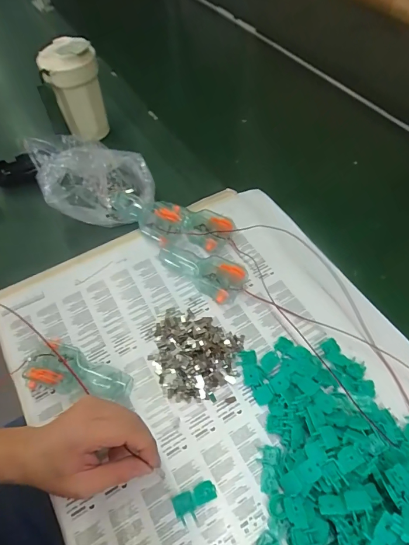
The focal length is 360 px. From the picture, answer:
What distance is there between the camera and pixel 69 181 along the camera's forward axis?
0.541 meters

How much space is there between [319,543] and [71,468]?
22.9cm

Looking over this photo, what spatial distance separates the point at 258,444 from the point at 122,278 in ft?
0.894

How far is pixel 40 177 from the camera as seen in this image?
0.522m

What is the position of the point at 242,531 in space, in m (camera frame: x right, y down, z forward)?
(0.036, 0.247, 0.339)

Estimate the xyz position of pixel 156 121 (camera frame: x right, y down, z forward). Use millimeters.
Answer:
(-99, -310, 732)

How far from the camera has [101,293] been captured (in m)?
0.486

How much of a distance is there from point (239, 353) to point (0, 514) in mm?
320

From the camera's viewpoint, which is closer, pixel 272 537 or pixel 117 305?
pixel 272 537

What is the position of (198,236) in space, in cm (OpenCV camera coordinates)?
(-0.8, -5.2, 51.1)

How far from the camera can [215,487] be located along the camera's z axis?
355 mm

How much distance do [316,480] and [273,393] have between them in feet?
0.299

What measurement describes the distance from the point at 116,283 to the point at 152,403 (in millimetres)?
171

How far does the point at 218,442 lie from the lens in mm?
382

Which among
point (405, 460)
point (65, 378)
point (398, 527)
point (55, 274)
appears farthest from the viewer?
point (55, 274)

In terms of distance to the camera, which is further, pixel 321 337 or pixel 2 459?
pixel 321 337

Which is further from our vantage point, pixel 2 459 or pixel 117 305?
pixel 117 305

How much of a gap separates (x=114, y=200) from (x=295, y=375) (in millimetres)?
364

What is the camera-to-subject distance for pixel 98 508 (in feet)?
1.158

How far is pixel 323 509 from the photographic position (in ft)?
1.044

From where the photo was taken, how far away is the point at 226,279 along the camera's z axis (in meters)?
0.473

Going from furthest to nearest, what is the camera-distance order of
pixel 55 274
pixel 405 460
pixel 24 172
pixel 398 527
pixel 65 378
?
pixel 24 172 > pixel 55 274 > pixel 65 378 > pixel 405 460 > pixel 398 527

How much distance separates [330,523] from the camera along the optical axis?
0.321 metres
